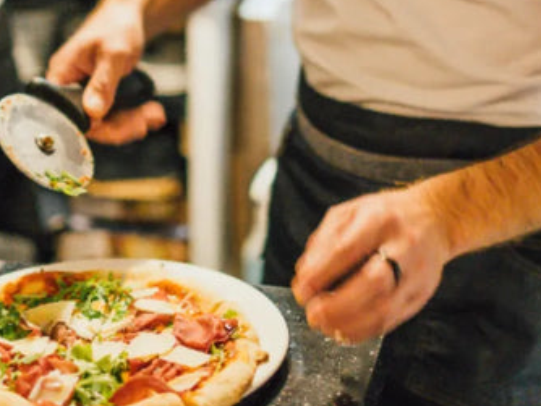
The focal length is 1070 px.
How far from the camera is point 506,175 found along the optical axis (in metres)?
1.09

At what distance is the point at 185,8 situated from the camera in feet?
5.22

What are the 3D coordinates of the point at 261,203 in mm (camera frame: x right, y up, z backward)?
(-19, 0, -2285)

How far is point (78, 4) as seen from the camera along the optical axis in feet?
9.29

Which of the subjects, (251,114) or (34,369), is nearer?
(34,369)

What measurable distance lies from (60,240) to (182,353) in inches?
77.4

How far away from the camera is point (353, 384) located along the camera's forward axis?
1019mm

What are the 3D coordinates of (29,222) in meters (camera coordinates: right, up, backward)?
(-0.51, -0.04, -2.25)

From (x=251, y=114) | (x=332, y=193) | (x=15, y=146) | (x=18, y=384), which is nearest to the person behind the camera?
(x=18, y=384)

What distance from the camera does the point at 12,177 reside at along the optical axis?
215cm

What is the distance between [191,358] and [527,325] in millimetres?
464

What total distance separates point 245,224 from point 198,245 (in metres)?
0.14

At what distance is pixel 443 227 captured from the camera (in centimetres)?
103

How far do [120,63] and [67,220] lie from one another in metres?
1.73

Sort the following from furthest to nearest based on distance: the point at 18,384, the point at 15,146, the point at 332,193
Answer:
the point at 332,193
the point at 15,146
the point at 18,384

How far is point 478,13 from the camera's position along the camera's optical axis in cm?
130

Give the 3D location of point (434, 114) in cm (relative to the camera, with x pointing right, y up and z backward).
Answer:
(21, 11, -135)

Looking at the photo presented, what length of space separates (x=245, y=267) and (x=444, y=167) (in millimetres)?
1458

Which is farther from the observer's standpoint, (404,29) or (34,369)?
(404,29)

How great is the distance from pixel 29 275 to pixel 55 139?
0.16 m

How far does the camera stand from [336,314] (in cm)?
94

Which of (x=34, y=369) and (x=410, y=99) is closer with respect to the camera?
(x=34, y=369)

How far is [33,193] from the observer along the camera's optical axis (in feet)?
7.36
